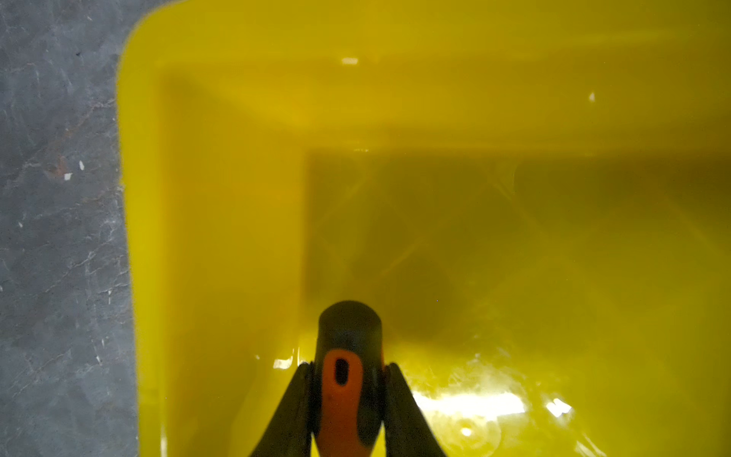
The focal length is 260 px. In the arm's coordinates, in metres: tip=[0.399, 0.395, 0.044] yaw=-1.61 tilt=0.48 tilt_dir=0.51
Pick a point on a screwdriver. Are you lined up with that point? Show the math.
Screwdriver: at (342, 395)
Spot straight below the gripper: (348, 374)
Error right in the picture ≈ 0.003 m
Error up in the picture ≈ 0.005 m (measured parallel to the ground, though from here the point appears below the landing spot)
Picture right, in the arm's axes = (cos(yaw), sin(yaw)) = (cos(-1.61), sin(-1.61)) = (-0.039, -0.999)
Picture up, in the arm's axes = (-sin(yaw), cos(yaw)) = (0.999, -0.039)
Move = error right × picture right + error up × picture up = 0.003 × (-0.039, -0.999) + 0.005 × (0.999, -0.039) = (0.005, -0.003) m
Target = tip + move = (0.399, 0.395) + (0.005, -0.003) = (0.404, 0.392) m
Distance to move = √(0.005² + (-0.003)²) = 0.006 m
Lined up (within 0.02 m)? 0.006 < 0.02, so yes
